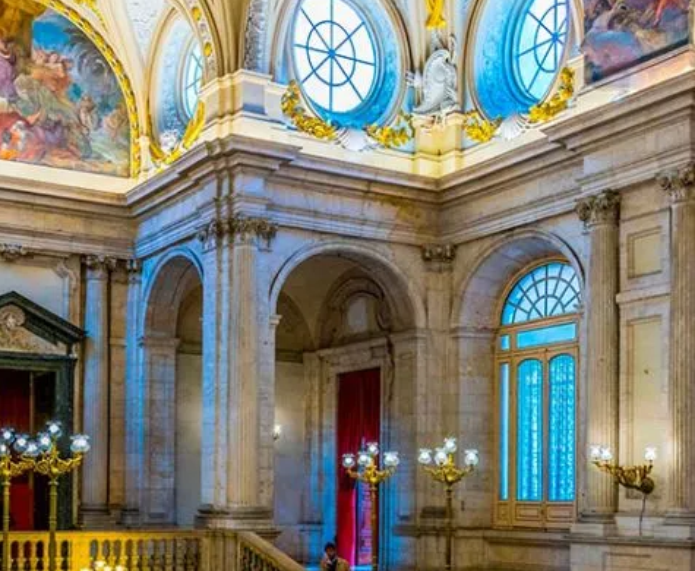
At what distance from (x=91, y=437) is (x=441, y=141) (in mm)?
8124

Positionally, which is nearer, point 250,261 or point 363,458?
point 363,458

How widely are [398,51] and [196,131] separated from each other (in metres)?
3.83

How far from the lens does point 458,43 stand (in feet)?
70.7

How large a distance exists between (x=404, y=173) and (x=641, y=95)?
508 cm

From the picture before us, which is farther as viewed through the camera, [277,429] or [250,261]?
[277,429]

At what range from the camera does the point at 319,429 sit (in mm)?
24200

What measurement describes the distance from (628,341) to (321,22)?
798 cm

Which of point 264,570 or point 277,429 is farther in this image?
point 277,429

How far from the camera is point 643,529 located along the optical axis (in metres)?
16.8

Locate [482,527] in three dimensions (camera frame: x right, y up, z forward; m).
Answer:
(2.26, -4.06, 20.71)

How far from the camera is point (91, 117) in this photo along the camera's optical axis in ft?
75.0

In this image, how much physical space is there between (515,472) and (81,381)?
7865 millimetres

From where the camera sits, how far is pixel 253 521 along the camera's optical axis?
61.6 feet

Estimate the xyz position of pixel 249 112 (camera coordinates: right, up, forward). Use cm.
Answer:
(-158, 278, 1990)

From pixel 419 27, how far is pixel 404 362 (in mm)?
5844

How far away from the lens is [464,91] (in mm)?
21574

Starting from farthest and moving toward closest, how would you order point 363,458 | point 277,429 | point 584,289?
point 277,429
point 584,289
point 363,458

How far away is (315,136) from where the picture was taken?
20827 millimetres

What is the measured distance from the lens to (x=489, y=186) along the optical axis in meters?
20.5

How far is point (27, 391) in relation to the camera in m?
21.5

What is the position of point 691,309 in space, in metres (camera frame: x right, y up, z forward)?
(4.55, -0.33, 16.64)

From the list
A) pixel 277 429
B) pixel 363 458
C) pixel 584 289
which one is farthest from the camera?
pixel 277 429
